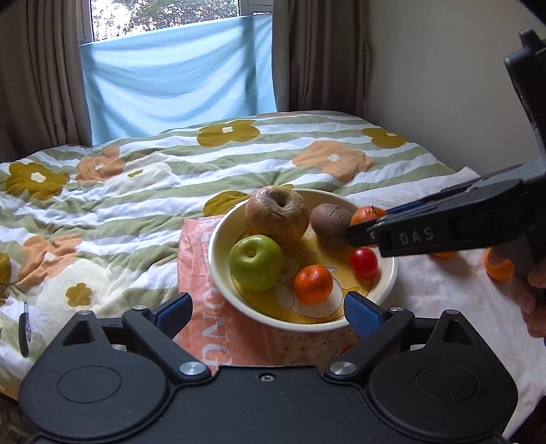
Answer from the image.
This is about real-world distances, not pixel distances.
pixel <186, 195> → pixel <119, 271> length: 30.6 centimetres
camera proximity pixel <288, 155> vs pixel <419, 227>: Pixel <419, 227>
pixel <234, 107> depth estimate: 139.4 centimetres
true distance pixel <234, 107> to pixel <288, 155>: 76.8 centimetres
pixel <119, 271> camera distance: 52.4 centimetres
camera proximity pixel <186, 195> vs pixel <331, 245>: Pixel <331, 245>
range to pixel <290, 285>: 25.7 centimetres
